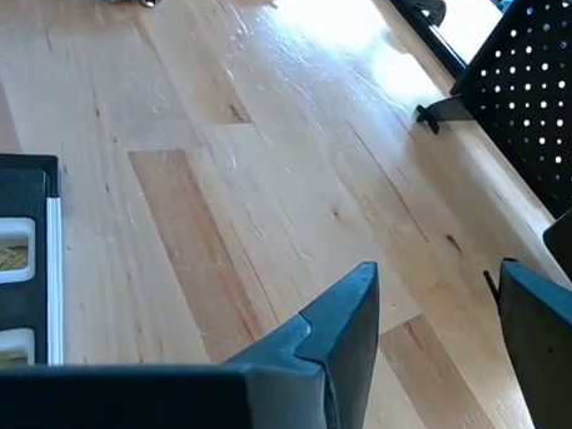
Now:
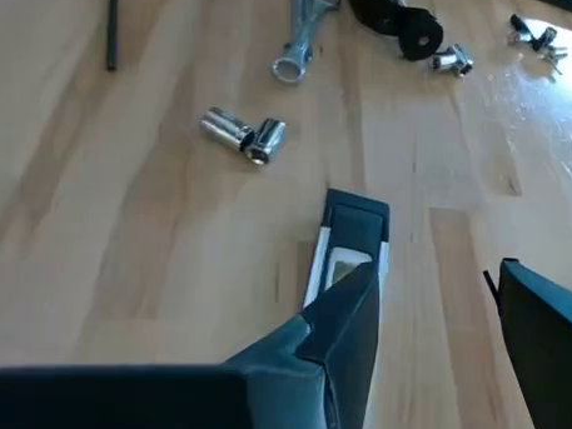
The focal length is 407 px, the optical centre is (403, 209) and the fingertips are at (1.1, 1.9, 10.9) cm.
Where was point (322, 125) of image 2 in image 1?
out of view
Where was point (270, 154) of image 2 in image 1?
out of view
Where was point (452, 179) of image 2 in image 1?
[155, 117]
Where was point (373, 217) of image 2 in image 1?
[30, 172]
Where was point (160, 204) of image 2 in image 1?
out of view
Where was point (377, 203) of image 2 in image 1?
[35, 157]
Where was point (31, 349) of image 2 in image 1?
out of view
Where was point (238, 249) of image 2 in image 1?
out of view
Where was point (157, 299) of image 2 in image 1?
out of view
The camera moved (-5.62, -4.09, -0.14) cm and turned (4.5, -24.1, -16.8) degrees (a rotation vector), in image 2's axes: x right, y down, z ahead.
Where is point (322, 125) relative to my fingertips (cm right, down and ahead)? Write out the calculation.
Match in image 1: out of view, so can't triangulate
Estimated depth ~ 28.4 cm
Right of the camera = (x - centre x) * depth / focal length = (322 - 403) * 28.4 / 407 = -5.7 cm
Down from the camera = (y - centre y) * depth / focal length = (125 - 209) * 28.4 / 407 = -5.9 cm
From the fingertips = (right, down, depth) - fingertips = (-5.7, -5.9, 28.4) - (1.1, 1.9, 10.9) = (-6.8, -7.8, 17.5) cm
Would the fingertips close on that exact spot? no
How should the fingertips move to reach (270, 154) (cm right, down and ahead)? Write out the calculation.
Match in image 1: out of view, so can't triangulate
Estimated depth ~ 24.6 cm
Right of the camera = (x - centre x) * depth / focal length = (270 - 403) * 24.6 / 407 = -8.0 cm
Down from the camera = (y - centre y) * depth / focal length = (154 - 209) * 24.6 / 407 = -3.3 cm
From the fingertips = (right, down, depth) - fingertips = (-8.0, -3.3, 24.6) - (1.1, 1.9, 10.9) = (-9.1, -5.2, 13.7) cm
Would the fingertips close on that exact spot? no
